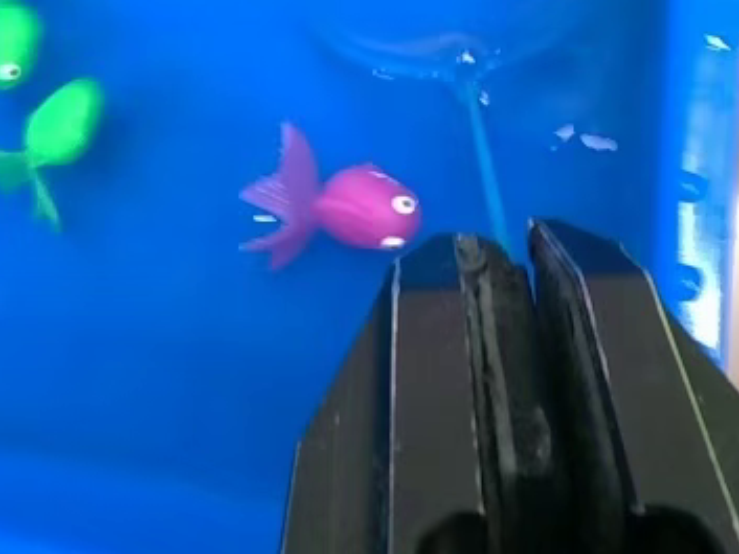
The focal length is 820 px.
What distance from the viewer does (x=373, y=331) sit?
72 millimetres

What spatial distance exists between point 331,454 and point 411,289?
1.8 centimetres

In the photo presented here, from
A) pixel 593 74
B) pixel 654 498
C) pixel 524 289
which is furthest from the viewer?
pixel 593 74

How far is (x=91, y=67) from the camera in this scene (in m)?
0.195

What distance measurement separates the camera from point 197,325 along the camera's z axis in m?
0.176

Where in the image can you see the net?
(449, 49)

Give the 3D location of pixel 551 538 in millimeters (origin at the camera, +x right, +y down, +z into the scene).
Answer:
(14, 20, 64)

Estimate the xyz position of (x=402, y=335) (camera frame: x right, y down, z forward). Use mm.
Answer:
(3, 5, 70)

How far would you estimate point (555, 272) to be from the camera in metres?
0.076

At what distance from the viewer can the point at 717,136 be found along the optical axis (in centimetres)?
10.4

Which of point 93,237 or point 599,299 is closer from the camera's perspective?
point 599,299

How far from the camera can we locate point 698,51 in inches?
4.20

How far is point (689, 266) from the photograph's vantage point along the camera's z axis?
0.332 feet

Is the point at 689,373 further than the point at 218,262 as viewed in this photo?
No

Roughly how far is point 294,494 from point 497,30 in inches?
5.14

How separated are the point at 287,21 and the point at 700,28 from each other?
4.01 inches

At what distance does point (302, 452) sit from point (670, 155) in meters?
0.066

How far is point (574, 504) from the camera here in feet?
0.208
